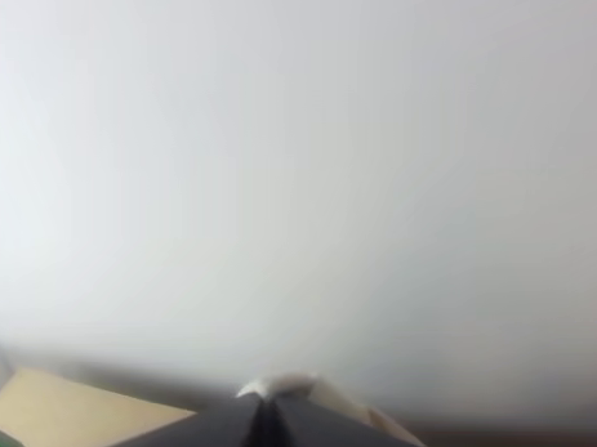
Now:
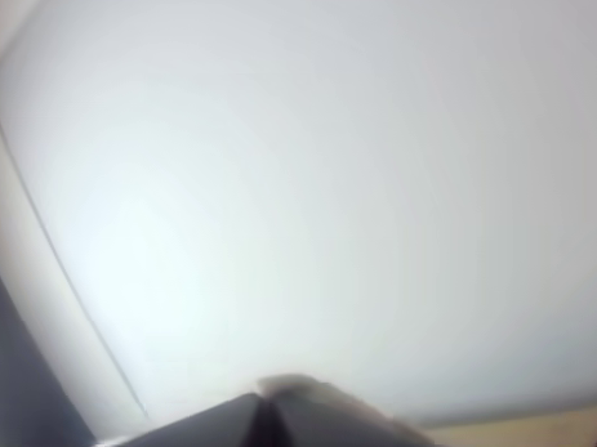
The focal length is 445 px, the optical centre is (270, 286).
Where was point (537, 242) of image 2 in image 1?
[531, 243]
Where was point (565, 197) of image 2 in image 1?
[590, 201]
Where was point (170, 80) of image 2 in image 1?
out of view
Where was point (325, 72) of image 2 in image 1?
out of view
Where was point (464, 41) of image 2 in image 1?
out of view
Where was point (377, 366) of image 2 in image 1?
[265, 334]
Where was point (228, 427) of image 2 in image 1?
on the gripper
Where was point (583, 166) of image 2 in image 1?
out of view
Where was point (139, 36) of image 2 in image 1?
out of view
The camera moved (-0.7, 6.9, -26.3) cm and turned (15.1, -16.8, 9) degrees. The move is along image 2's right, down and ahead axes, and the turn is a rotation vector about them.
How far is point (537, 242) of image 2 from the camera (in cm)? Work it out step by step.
Same point in image 1: (531, 243)
Lens distortion: too large to triangulate
Depth by eye ≈ 60.9 cm
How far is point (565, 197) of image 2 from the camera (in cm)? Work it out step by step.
Same point in image 1: (590, 201)
Lens distortion: too large to triangulate
Depth by eye ≈ 55.4 cm
